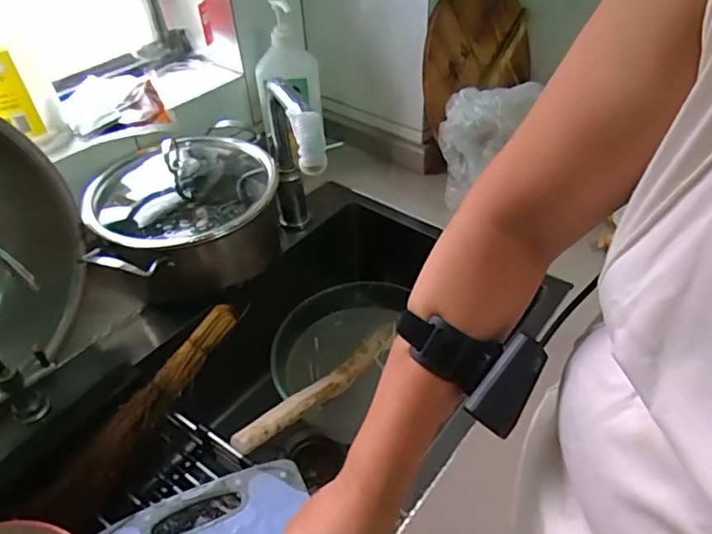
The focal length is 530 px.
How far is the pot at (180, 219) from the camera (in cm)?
74.0
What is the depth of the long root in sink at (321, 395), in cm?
71.6
